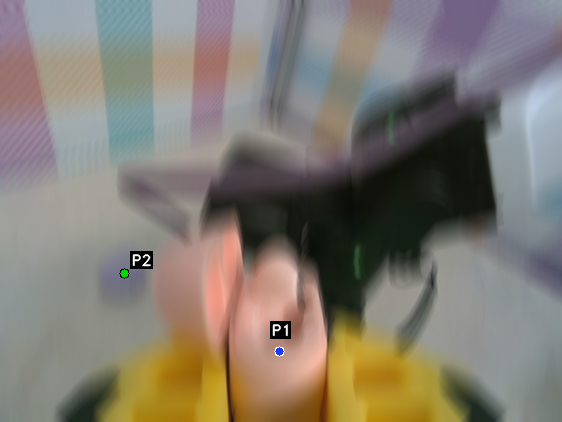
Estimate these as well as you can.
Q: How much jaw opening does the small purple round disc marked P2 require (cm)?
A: 4.9 centimeters
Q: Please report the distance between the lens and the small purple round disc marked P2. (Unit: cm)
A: 38.3 centimeters
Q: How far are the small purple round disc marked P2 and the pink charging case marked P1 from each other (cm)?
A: 36.4 centimeters
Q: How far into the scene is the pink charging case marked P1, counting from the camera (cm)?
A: 6.5 centimeters
